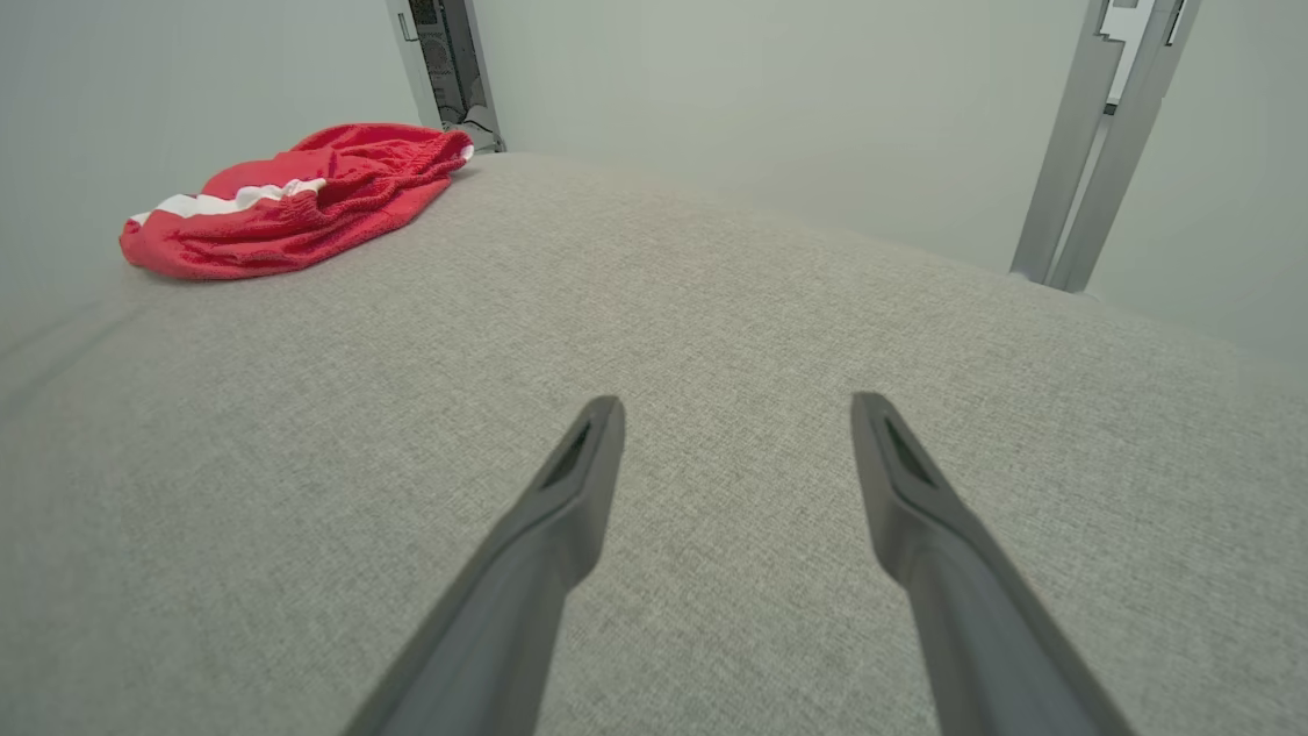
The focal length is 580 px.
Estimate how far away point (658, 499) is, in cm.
19.3
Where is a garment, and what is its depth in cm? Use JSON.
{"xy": [289, 208], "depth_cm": 34.1}
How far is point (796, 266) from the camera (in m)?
0.338
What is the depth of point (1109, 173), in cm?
52.7
